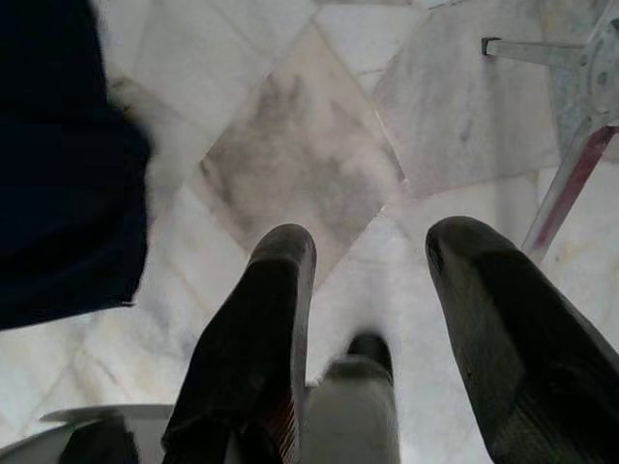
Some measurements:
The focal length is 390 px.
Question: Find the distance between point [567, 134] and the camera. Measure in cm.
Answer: 60 centimeters

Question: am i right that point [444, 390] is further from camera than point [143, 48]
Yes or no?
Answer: No

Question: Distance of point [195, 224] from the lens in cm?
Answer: 69 centimeters

